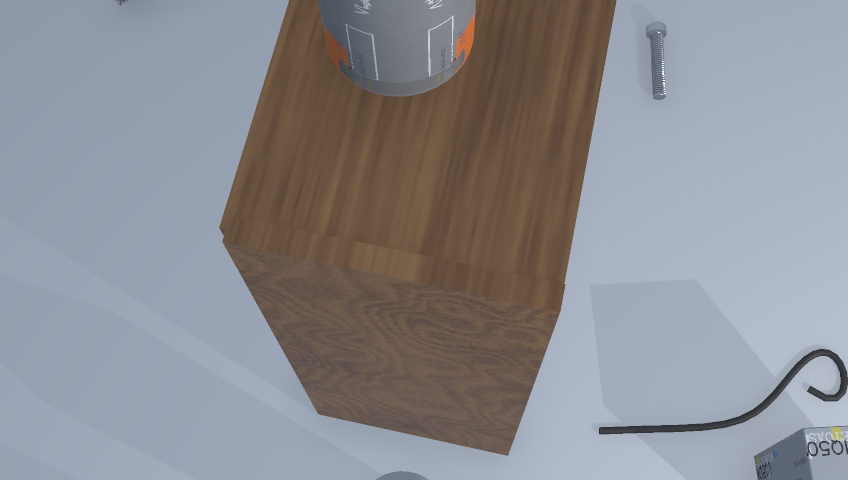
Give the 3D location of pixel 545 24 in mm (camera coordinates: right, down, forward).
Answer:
(61, -108, 534)

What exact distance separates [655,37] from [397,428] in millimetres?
432

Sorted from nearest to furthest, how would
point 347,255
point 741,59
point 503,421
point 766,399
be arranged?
point 347,255 < point 503,421 < point 766,399 < point 741,59

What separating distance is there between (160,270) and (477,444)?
0.315 metres

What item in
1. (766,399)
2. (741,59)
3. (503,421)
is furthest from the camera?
(741,59)

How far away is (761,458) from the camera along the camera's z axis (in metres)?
0.842

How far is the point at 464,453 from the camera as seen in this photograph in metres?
0.867

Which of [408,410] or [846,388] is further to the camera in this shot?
[846,388]

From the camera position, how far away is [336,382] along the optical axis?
0.741 metres

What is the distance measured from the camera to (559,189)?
19.78 inches

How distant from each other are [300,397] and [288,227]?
41.3 centimetres

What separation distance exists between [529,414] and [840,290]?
290 mm

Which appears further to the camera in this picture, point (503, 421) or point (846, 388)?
point (846, 388)

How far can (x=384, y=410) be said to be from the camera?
0.799 m

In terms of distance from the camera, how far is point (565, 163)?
0.507m

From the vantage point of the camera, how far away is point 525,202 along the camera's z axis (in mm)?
500

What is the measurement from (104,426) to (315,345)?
1.035 feet

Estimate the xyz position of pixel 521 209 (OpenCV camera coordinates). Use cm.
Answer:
(4.6, -1.4, 49.9)

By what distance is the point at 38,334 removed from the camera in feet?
2.978

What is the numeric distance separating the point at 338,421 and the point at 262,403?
0.065 meters

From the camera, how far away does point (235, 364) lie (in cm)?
89.6

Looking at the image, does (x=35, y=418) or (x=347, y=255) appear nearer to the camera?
(x=347, y=255)

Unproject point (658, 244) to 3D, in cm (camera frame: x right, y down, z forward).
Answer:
(20.5, 0.4, 92.7)
